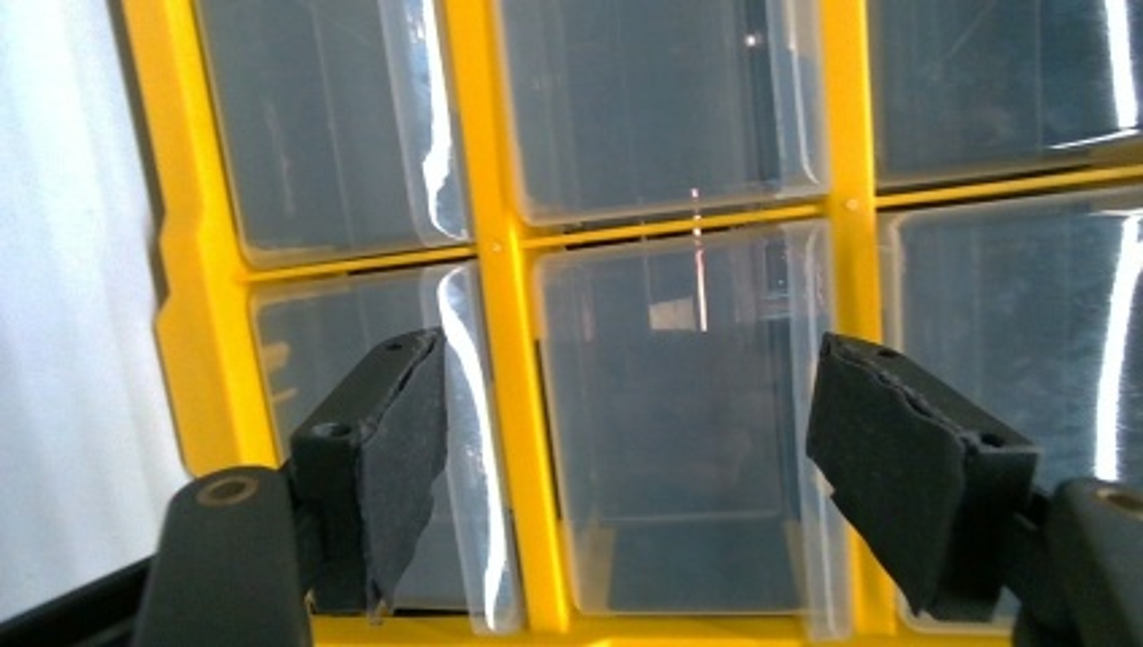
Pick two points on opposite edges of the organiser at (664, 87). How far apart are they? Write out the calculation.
Actual size ~ 7.9 cm
Edge pixels: (514, 113), (820, 94)
Size in pixels = sqrt((820 - 514)**2 + (113 - 94)**2) = 307 px
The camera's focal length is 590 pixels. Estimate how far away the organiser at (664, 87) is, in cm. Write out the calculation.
Distance from the camera = focal length * actual size / size in pixels = 590 * 7.9 / 307 = 15.2 cm
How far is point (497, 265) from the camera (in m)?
0.167
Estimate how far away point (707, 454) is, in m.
0.170
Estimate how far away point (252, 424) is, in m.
0.189
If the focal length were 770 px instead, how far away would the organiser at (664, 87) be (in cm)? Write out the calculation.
Distance from the camera = focal length * actual size / size in pixels = 770 * 7.9 / 307 = 19.8 cm
